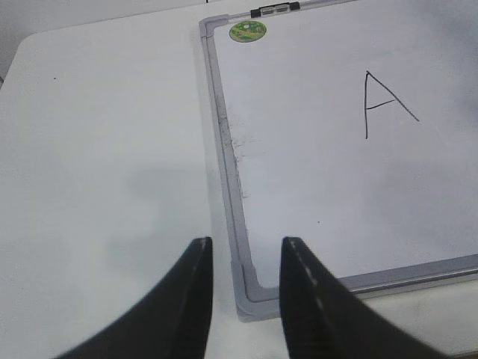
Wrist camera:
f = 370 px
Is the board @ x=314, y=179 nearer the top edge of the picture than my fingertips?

Yes.

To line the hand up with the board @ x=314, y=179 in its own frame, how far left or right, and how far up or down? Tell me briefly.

The gripper should go 7.1 cm right and 7.1 cm down.

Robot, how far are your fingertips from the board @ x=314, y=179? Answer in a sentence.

Distance from the claw tips to the board @ x=314, y=179 is estimated at 25.9 cm.

